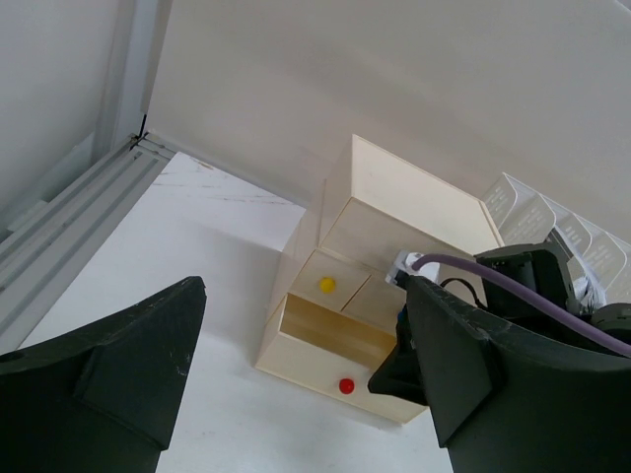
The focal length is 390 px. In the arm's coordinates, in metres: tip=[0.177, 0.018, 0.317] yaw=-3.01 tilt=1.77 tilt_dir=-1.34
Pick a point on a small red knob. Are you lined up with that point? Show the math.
Small red knob: pixel (347, 384)
Where the gripper would land if it went straight down: below the picture
Error right in the picture ≈ 0.182 m
Error up in the picture ≈ 0.155 m
Picture right, in the arm's axes = (cos(yaw), sin(yaw)) = (cos(-3.01), sin(-3.01)) = (-0.991, -0.131)
Picture up, in the arm's axes = (-sin(yaw), cos(yaw)) = (0.131, -0.991)
Move = error right · picture right + error up · picture up = 0.182 · (-0.991, -0.131) + 0.155 · (0.131, -0.991) = (-0.160, -0.177) m
Target = tip + move = (0.177, 0.018) + (-0.160, -0.177) = (0.017, -0.159) m
Distance to move = √((-0.160)² + (-0.177)²) = 0.239 m
Lined up (within 0.02 m)? 0.239 ≥ 0.02, so no
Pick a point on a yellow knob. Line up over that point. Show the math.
Yellow knob: pixel (327, 283)
Where the gripper would land if it went straight down: below the picture
Error right in the picture ≈ 0.115 m
Error up in the picture ≈ 0.228 m
Picture right, in the arm's axes = (cos(yaw), sin(yaw)) = (cos(-3.01), sin(-3.01)) = (-0.991, -0.131)
Picture up, in the arm's axes = (-sin(yaw), cos(yaw)) = (0.131, -0.991)
Move = error right · picture right + error up · picture up = 0.115 · (-0.991, -0.131) + 0.228 · (0.131, -0.991) = (-0.084, -0.241) m
Target = tip + move = (0.177, 0.018) + (-0.084, -0.241) = (0.093, -0.223) m
Distance to move = √((-0.084)² + (-0.241)²) = 0.255 m
Lined up before the move (within 0.02 m)? 0.255 ≥ 0.02, so no
